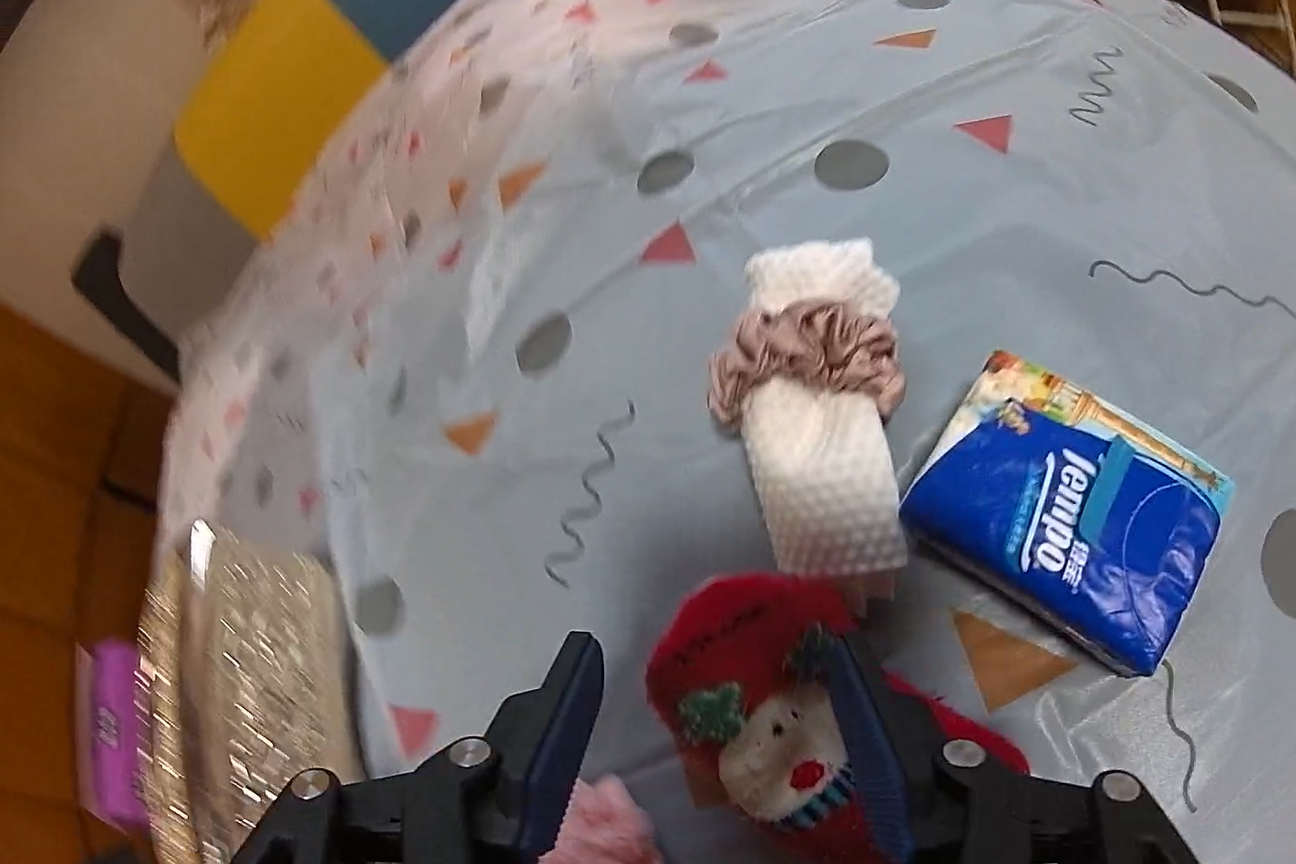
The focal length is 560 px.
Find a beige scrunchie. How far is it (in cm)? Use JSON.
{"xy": [826, 344], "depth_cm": 13.4}
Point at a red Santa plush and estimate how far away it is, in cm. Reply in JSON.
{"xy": [750, 719], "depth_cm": 10.2}
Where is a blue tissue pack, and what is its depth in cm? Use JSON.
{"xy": [1044, 488], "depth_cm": 11.0}
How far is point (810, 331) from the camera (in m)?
0.134
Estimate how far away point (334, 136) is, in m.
0.567
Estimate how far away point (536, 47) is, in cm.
26.8
